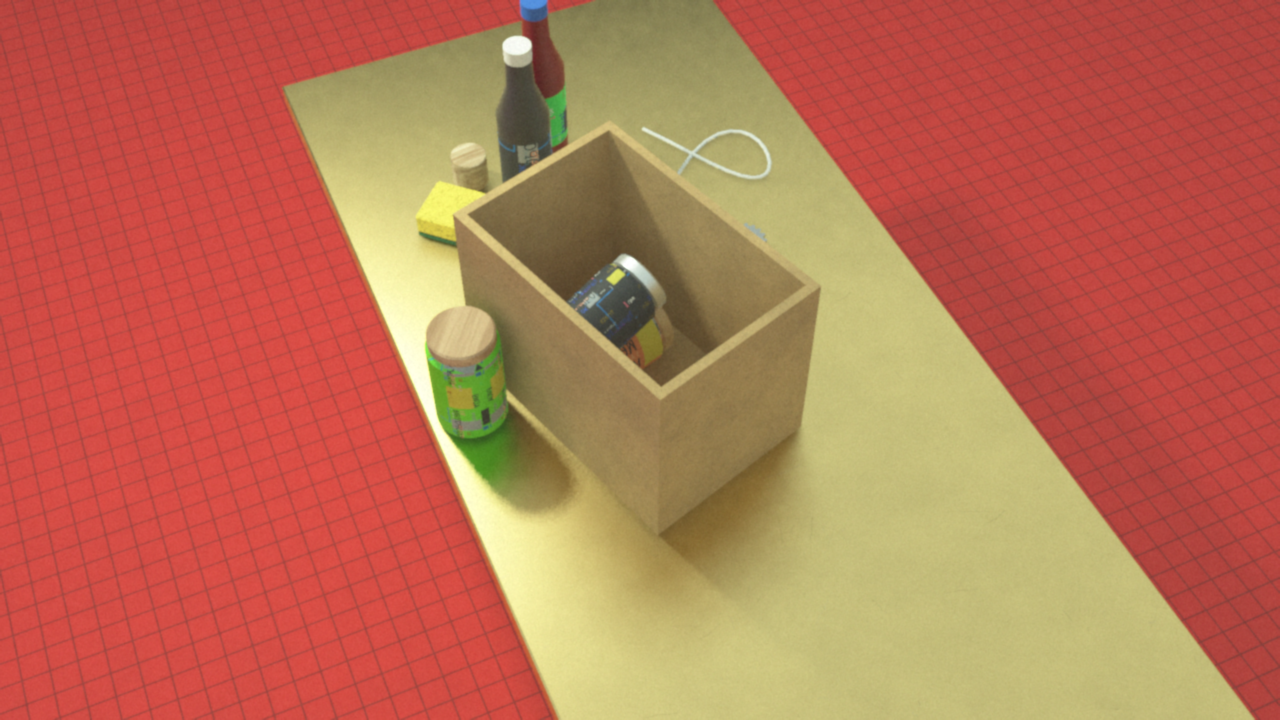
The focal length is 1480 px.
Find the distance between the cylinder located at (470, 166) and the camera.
Approx. 5.6 feet

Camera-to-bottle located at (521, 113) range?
Approx. 5.3 feet

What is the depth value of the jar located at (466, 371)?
Approx. 4.7 feet

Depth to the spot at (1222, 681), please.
Approx. 4.4 feet

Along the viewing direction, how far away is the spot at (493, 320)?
Approx. 4.9 feet

